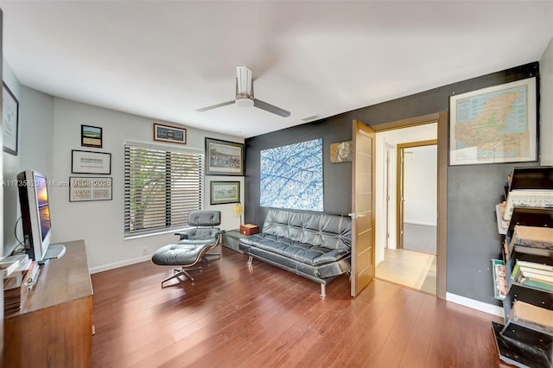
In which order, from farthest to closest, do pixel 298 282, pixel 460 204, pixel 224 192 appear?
pixel 224 192
pixel 298 282
pixel 460 204

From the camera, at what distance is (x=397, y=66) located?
2.01m

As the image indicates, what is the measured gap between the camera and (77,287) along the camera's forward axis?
1299 mm

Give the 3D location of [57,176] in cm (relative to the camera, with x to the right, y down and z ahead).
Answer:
(-301, -10, 279)

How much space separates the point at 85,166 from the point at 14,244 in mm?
1319

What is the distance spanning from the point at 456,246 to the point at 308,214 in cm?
196

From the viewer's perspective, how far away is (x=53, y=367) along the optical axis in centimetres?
109

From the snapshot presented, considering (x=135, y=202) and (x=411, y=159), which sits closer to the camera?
(x=135, y=202)

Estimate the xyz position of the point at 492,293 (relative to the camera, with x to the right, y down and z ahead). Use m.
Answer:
(2.26, 1.14, 2.13)

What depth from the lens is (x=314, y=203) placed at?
3.72 metres

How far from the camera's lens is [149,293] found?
2.54 m

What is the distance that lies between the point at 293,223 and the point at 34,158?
3.63 m

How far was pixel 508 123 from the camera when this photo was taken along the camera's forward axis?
202 cm

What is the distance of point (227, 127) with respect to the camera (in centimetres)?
416

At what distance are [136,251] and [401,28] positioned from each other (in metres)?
4.50

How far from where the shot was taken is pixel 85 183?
301 cm

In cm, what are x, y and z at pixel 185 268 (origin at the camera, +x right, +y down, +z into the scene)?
(-143, 132, 319)

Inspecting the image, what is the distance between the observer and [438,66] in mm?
2000

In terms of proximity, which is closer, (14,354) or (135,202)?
(14,354)

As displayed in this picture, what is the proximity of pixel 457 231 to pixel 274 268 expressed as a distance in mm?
2473

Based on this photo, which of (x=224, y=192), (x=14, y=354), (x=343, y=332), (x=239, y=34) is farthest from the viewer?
(x=224, y=192)

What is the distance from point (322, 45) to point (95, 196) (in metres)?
3.69

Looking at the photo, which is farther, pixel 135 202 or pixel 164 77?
pixel 135 202
